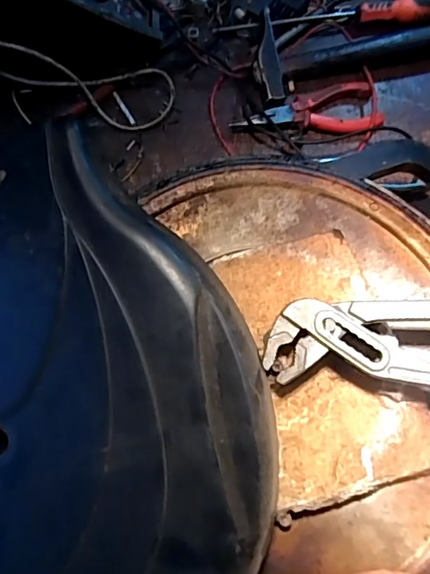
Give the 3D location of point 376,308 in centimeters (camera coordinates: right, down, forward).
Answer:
(9.6, 1.1, 31.7)

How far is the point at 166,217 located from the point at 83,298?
0.363 feet

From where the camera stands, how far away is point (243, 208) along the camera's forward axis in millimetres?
362

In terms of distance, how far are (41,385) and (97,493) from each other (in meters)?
0.067

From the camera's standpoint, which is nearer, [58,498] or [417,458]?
[58,498]

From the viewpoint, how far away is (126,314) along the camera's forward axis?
0.264 m

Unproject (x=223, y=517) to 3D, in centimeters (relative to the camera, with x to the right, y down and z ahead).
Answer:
(0.1, 11.4, 25.7)

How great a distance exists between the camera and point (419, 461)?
0.328m

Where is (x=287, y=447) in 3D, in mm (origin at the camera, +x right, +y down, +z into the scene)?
(42, 98, 324)

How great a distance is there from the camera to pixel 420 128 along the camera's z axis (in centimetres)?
48.9

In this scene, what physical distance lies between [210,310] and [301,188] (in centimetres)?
15.0

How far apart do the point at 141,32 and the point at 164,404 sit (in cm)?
33.6

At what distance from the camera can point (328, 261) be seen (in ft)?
1.128

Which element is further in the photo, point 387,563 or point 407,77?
point 407,77

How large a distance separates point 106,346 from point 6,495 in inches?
4.35

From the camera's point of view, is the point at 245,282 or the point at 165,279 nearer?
the point at 165,279

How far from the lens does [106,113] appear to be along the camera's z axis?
452 mm

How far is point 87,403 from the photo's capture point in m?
0.271

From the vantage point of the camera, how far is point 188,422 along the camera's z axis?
259 millimetres

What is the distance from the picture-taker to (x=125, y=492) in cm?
26.3

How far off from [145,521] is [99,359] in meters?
0.086

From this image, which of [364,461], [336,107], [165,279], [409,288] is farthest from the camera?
[336,107]

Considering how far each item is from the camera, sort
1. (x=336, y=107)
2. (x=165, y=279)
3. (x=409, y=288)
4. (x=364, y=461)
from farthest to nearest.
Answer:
(x=336, y=107) > (x=409, y=288) > (x=364, y=461) > (x=165, y=279)
